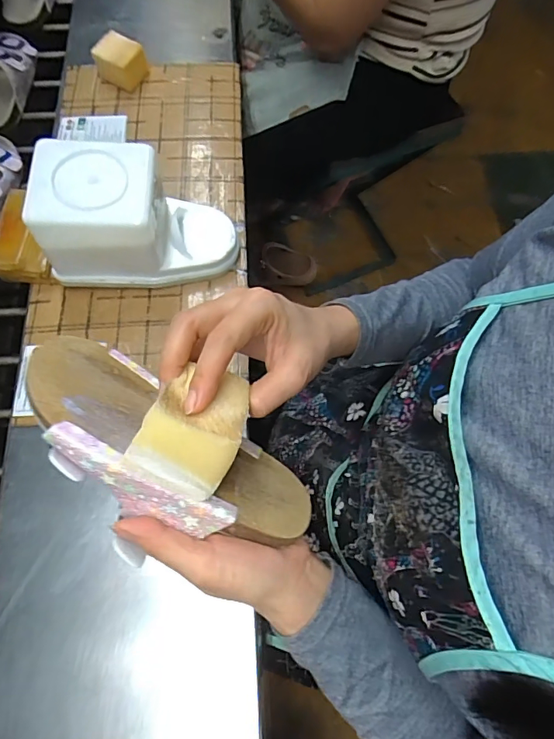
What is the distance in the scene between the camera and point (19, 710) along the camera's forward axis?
1.176ft

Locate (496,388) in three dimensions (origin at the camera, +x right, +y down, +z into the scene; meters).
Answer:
(0.110, 0.010, 0.224)

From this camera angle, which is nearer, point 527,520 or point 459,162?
point 527,520

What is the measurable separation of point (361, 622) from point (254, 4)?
3.083 ft

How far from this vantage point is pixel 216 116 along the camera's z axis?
58.2 cm

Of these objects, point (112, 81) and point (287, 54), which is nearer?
point (112, 81)

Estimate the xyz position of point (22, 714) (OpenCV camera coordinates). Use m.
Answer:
(-0.204, 0.277, 0.357)

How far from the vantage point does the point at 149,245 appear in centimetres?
42.4

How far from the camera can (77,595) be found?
388mm

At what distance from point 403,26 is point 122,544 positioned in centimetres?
75.7

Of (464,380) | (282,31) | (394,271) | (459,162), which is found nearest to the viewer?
(464,380)

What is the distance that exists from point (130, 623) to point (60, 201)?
14.55 inches

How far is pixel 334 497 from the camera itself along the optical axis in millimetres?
398

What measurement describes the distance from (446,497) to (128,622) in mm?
299

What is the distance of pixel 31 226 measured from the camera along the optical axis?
15.26 inches

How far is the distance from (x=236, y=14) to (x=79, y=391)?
860 millimetres

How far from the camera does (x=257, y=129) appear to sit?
0.801 metres

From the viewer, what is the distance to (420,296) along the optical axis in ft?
1.203

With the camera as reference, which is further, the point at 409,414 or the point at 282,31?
the point at 282,31

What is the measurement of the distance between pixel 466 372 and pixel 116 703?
0.372 metres

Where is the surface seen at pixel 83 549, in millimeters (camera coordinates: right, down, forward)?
(-175, 163, 402)

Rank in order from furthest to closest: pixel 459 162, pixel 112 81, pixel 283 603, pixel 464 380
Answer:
pixel 459 162 > pixel 112 81 > pixel 283 603 > pixel 464 380

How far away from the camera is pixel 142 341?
46.7 centimetres
